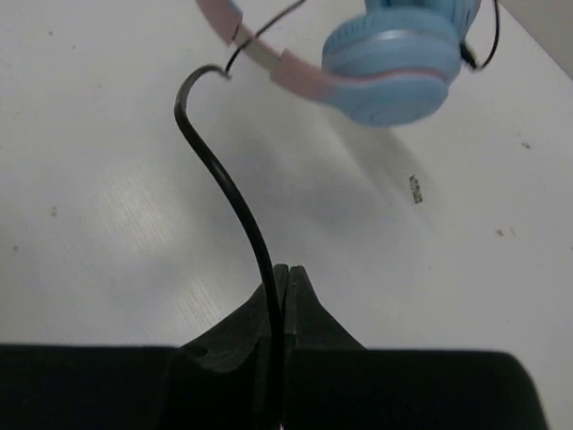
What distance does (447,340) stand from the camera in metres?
0.375

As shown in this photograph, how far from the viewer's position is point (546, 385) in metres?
0.375

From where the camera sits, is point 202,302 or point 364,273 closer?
point 202,302

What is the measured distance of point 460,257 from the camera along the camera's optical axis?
41.0cm

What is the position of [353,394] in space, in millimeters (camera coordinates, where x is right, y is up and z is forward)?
(5, -13, 31)

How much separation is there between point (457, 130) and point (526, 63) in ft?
0.558

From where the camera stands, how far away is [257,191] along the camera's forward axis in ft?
1.303

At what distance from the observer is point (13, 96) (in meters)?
0.389

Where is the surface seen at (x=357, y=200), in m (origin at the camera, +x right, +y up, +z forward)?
(0.071, 0.015, 0.413)

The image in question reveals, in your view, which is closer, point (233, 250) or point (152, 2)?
point (233, 250)

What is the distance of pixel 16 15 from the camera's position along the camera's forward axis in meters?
0.421

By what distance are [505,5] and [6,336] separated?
2.249ft

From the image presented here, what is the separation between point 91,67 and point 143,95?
5.8 centimetres

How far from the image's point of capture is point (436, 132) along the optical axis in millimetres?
463

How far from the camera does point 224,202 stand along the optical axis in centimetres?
38.7

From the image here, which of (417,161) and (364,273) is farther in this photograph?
(417,161)

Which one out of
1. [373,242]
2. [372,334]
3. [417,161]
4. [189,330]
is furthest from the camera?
[417,161]

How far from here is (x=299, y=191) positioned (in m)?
0.405

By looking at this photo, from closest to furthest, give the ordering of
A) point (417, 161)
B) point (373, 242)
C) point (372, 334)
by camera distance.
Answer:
point (372, 334)
point (373, 242)
point (417, 161)

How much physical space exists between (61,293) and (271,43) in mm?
327

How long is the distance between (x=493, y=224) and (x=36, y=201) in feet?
1.427

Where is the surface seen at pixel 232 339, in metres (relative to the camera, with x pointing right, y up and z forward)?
(-0.011, -0.024, 0.082)

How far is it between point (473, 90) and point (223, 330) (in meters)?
0.506
